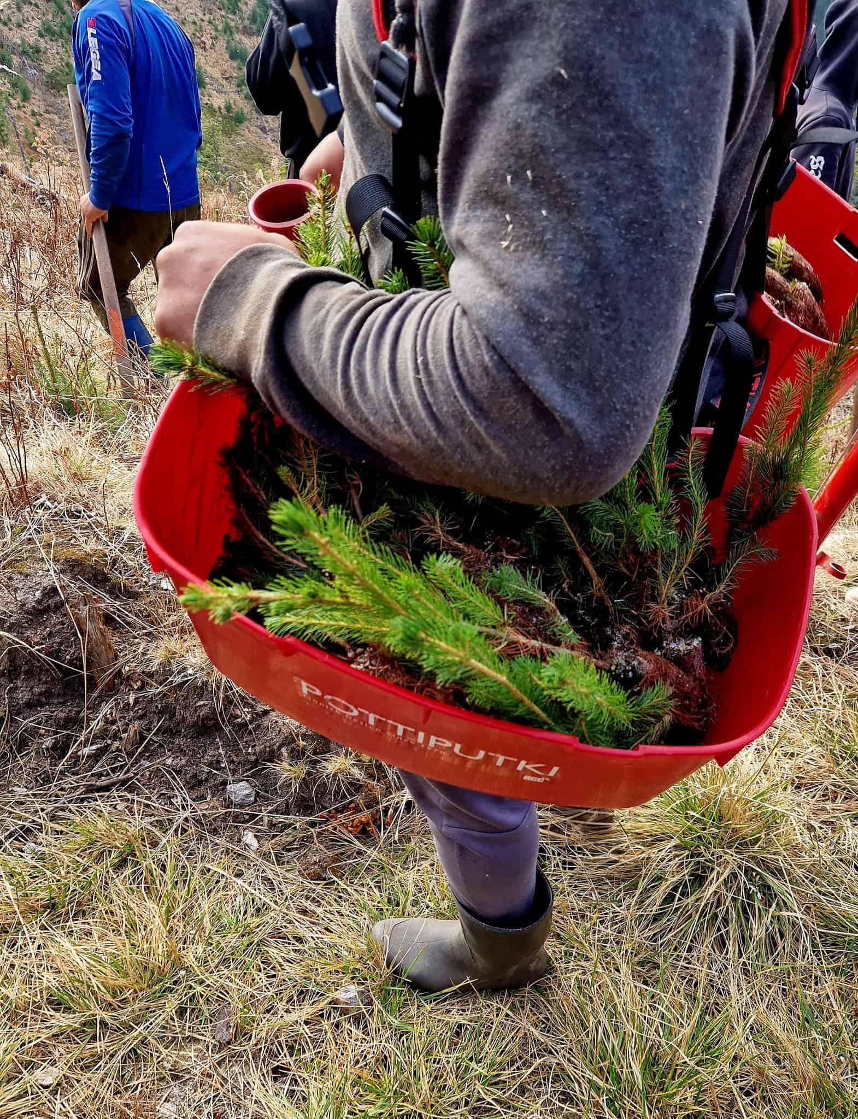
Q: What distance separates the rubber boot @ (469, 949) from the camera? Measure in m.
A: Roughly 1.34 m.
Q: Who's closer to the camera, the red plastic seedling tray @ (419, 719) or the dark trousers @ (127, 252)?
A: The red plastic seedling tray is closest.
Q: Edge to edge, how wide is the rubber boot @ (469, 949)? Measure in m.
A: I'd say 0.13 m.
